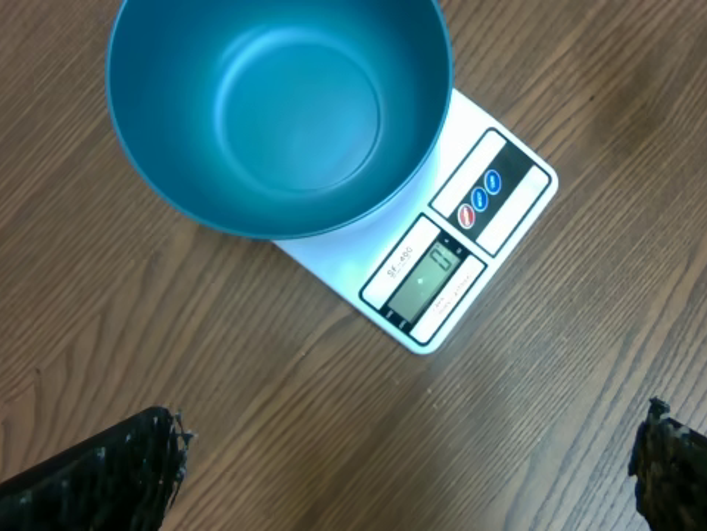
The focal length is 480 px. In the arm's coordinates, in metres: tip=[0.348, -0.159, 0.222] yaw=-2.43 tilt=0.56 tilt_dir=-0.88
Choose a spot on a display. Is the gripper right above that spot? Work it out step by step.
Display: pixel (426, 280)
Where the gripper would land: (407, 353)
Error right in the picture ~ 0.012 m
Error up in the picture ~ 0.048 m
Picture right, in the arm's axes = (cos(yaw), sin(yaw)) = (cos(-2.43), sin(-2.43)) = (-0.757, -0.653)
Picture up, in the arm's axes = (-sin(yaw), cos(yaw)) = (0.653, -0.757)
Move = error right * picture right + error up * picture up = 0.012 * (-0.757, -0.653) + 0.048 * (0.653, -0.757) = (0.022, -0.044) m
Goal = tip + move = (0.348, -0.159) + (0.022, -0.044) = (0.370, -0.203) m
Distance to move = sqrt(0.022**2 + (-0.044)**2) = 0.049 m
Lined up (within 0.02 m)? 0.049 >= 0.02, so no
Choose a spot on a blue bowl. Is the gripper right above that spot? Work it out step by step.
Blue bowl: pixel (279, 96)
Where the gripper would land: (407, 353)
Error right in the picture ~ -0.080 m
Error up in the picture ~ 0.158 m
Picture right, in the arm's axes = (cos(yaw), sin(yaw)) = (cos(-2.43), sin(-2.43)) = (-0.757, -0.653)
Picture up, in the arm's axes = (-sin(yaw), cos(yaw)) = (0.653, -0.757)
Move = error right * picture right + error up * picture up = -0.080 * (-0.757, -0.653) + 0.158 * (0.653, -0.757) = (0.164, -0.067) m
Goal = tip + move = (0.348, -0.159) + (0.164, -0.067) = (0.512, -0.226) m
Distance to move = sqrt(0.164**2 + (-0.067)**2) = 0.177 m
Lined up (within 0.02 m)? 0.177 >= 0.02, so no
